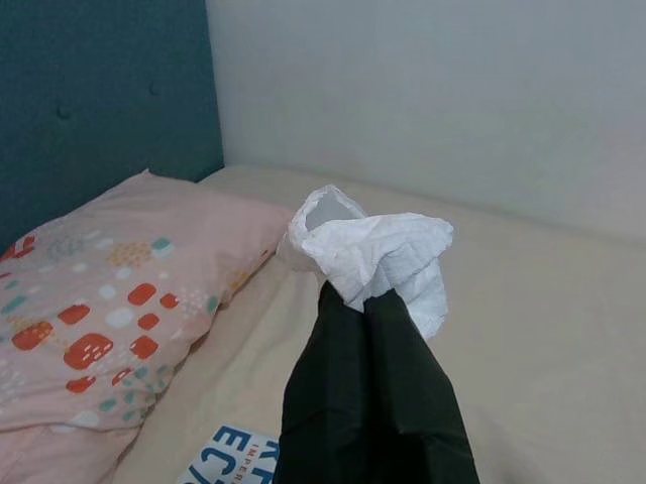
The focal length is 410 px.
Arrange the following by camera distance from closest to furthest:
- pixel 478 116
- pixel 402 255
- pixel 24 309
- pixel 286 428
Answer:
pixel 286 428 < pixel 402 255 < pixel 24 309 < pixel 478 116

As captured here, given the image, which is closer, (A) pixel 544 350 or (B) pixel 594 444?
(B) pixel 594 444

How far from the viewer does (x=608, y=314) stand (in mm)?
680

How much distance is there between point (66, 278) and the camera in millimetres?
524

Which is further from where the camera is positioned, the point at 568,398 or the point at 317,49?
the point at 317,49

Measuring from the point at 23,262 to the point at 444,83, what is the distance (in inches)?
31.87

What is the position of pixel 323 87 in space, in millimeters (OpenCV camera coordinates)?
(-6, -362, 948)

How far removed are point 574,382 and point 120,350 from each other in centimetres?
59.4

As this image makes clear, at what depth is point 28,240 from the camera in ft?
2.027

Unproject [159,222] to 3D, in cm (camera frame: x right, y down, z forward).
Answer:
(-25.8, -3.3, 63.8)

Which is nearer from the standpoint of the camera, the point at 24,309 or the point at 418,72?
the point at 24,309

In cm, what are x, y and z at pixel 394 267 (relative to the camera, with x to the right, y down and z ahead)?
(1.5, 0.5, 9.2)

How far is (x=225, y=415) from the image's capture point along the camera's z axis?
0.515 meters

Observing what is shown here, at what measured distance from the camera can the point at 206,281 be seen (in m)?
0.592

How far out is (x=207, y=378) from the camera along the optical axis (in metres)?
0.563

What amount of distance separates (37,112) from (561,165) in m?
0.962

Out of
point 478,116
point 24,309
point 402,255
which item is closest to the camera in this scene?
point 402,255

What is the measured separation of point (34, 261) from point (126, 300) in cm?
16.3

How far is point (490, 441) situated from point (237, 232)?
0.468m

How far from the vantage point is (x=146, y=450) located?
480 millimetres

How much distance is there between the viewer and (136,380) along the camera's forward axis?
47.6cm

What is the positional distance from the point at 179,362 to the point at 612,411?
58.4 cm

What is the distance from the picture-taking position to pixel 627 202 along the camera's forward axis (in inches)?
32.84
